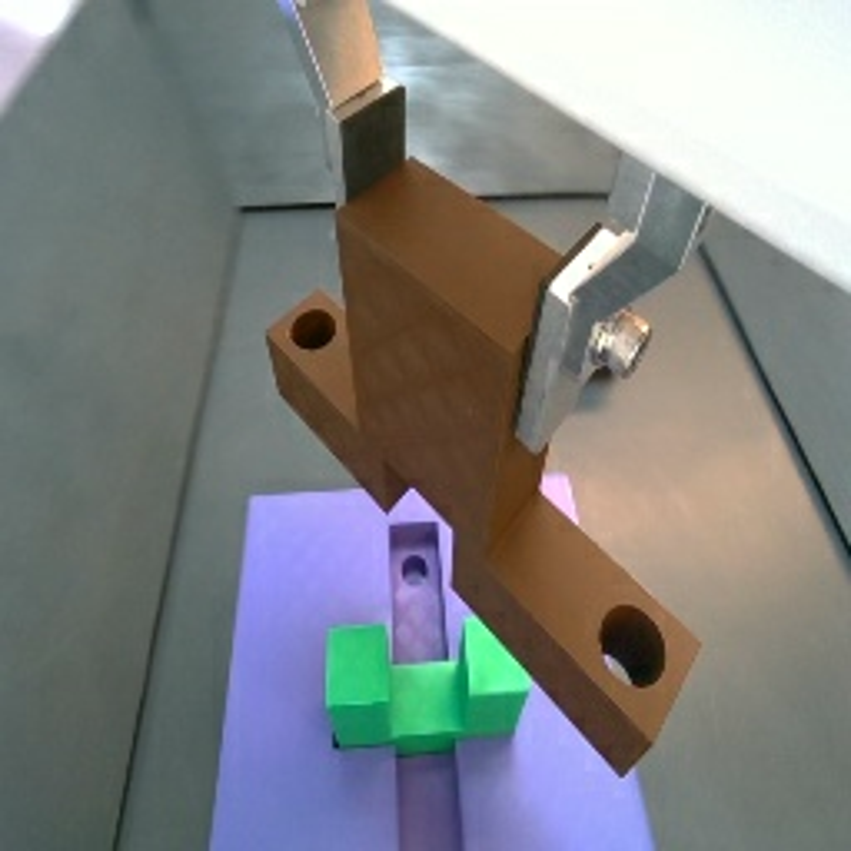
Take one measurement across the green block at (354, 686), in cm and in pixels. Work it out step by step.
Physical size ≈ 3.1 cm
Opposite edges: (327, 686), (390, 686)
Size in the image = 390 - 327 = 63 px
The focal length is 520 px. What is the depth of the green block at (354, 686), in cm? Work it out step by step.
Distance from the camera = focal length × physical size / size in the image = 520 × 3.1 / 63 = 25.6 cm
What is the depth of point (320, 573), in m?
0.34
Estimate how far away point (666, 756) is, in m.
0.34
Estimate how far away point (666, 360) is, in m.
0.51
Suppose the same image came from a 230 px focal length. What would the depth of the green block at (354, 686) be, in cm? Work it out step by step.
Distance from the camera = focal length × physical size / size in the image = 230 × 3.1 / 63 = 11.3 cm
